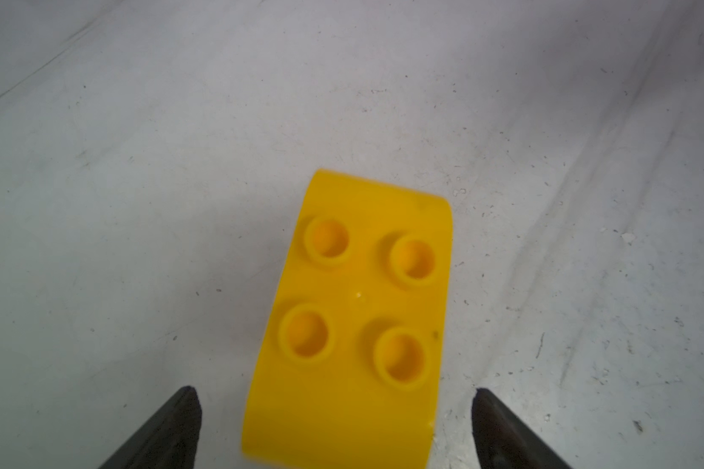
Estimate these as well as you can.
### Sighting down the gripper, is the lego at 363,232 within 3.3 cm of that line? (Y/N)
N

